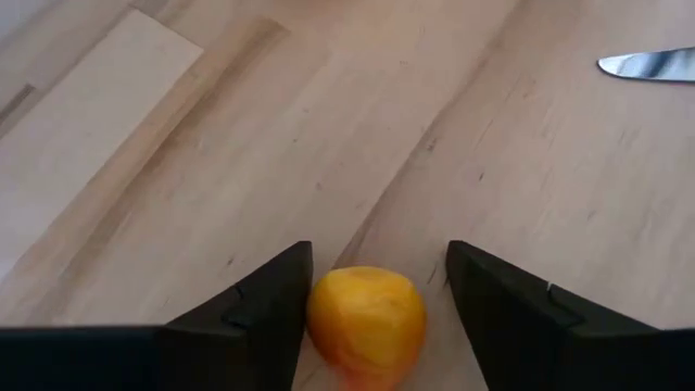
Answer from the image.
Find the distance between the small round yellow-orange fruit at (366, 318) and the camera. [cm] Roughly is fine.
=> ~8 cm
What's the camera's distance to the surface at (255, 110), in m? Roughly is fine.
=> ~0.11 m
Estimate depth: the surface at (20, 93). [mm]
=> ~131 mm
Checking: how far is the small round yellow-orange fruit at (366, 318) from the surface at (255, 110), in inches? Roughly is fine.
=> ~3 in
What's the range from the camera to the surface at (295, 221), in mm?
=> ~106 mm
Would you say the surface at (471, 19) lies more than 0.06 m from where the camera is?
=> Yep
